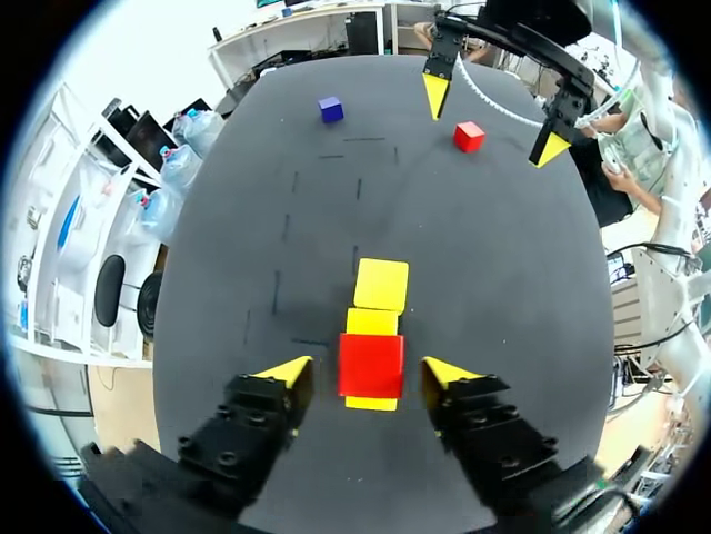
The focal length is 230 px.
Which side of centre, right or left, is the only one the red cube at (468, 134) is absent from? Left
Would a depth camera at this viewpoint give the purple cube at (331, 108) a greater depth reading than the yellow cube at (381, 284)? Yes
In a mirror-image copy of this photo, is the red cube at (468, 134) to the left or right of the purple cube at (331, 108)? Left
